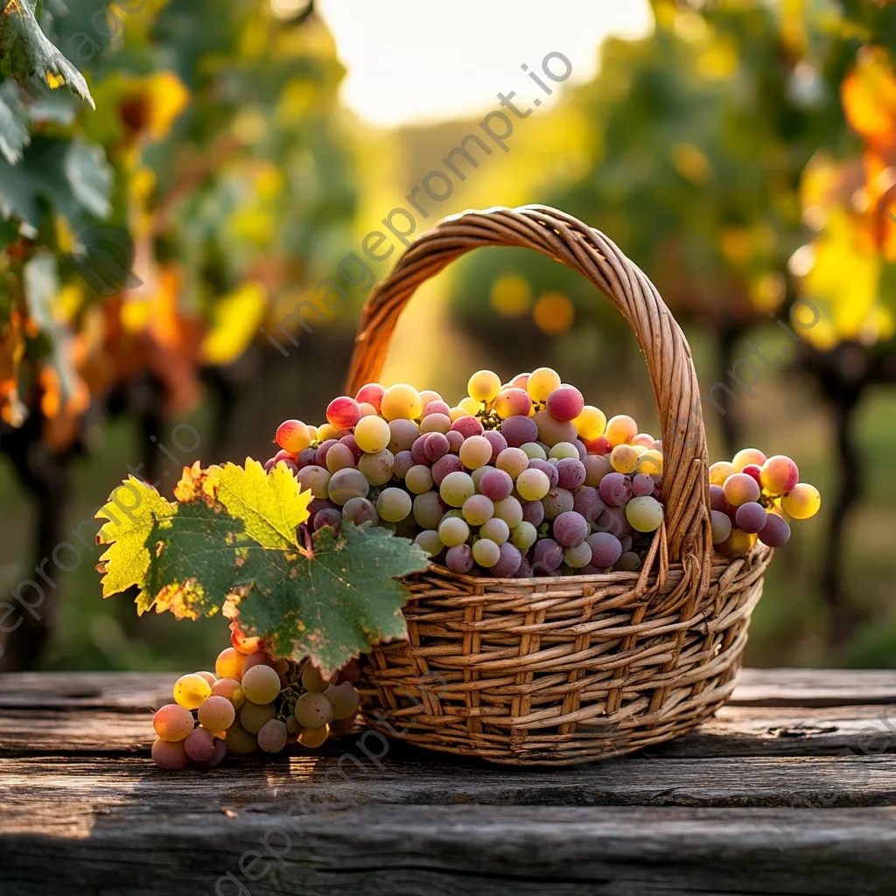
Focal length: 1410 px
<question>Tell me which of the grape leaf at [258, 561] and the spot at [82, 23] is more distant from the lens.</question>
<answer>It would be the spot at [82, 23].</answer>
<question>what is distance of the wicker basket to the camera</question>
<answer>That's 740 mm.</answer>
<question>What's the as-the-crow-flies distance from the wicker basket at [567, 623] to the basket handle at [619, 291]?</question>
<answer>Close to 179 mm.</answer>
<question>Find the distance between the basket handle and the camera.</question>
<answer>753 mm from the camera.</answer>
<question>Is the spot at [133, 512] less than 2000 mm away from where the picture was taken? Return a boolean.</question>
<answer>True</answer>
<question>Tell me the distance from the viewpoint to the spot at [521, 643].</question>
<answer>It's about 740 mm away.</answer>
